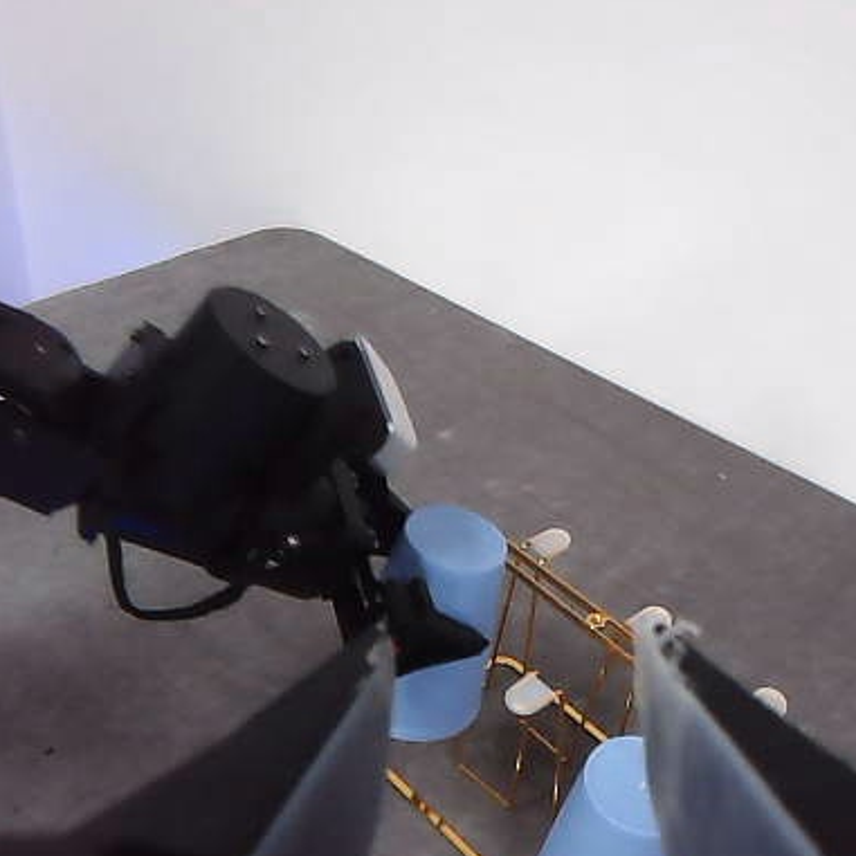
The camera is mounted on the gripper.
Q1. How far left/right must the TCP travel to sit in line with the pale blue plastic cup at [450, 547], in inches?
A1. Should be 1.5 inches left.

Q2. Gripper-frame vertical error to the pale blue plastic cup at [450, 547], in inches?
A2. Move the gripper 5.1 inches down.

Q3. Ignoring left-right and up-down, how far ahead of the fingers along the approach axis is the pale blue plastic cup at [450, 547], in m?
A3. 0.301 metres along the approach axis.

